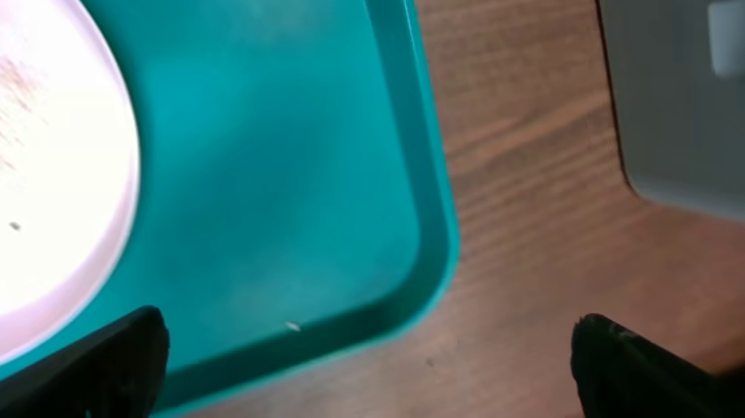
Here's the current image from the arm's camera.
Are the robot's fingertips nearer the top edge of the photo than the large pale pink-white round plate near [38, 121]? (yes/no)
No
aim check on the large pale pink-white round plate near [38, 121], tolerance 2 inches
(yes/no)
No
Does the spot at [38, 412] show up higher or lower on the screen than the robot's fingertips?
Lower
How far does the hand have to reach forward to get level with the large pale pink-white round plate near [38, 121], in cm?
8.6 centimetres
